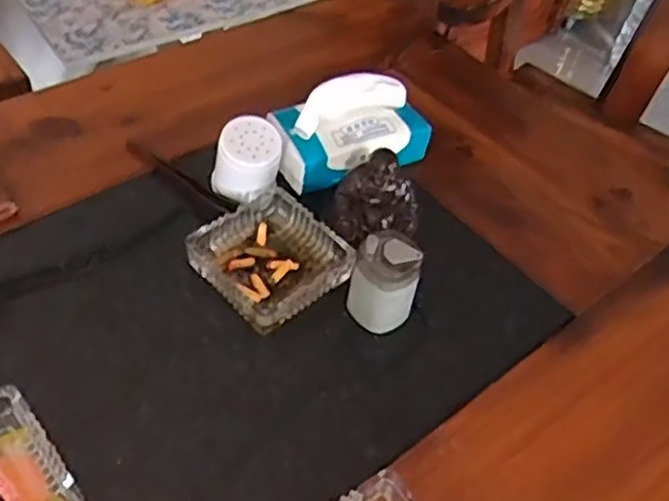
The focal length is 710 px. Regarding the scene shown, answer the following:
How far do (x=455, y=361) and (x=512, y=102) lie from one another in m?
0.438

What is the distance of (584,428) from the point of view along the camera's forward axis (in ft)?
2.045

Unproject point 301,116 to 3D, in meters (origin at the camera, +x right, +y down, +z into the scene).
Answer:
(-0.035, -0.141, 0.735)

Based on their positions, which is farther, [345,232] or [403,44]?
[403,44]

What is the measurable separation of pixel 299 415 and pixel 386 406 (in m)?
0.078

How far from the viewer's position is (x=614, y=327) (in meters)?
0.679

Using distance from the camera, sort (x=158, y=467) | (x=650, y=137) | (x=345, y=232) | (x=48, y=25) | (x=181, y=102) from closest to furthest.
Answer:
1. (x=158, y=467)
2. (x=345, y=232)
3. (x=181, y=102)
4. (x=48, y=25)
5. (x=650, y=137)

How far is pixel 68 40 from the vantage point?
3.784ft

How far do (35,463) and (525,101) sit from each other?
0.772 m

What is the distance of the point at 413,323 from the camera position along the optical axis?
0.677 m

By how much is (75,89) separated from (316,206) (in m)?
0.335

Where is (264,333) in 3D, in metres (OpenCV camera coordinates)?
(-0.063, 0.074, 0.637)

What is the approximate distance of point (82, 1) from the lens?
4.083 ft

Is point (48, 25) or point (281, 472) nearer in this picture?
point (281, 472)

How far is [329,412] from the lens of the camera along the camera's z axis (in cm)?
60.7

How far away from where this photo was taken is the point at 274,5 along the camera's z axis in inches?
49.45

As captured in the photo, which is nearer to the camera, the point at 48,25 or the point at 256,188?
the point at 256,188

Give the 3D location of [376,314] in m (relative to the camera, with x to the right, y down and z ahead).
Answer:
(0.037, 0.056, 0.629)

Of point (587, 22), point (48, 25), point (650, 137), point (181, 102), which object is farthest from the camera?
point (587, 22)

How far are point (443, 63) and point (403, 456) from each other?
0.579m

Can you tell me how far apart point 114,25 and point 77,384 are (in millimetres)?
798

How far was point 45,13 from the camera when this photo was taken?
1202 millimetres

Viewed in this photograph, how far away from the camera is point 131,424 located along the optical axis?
581 mm
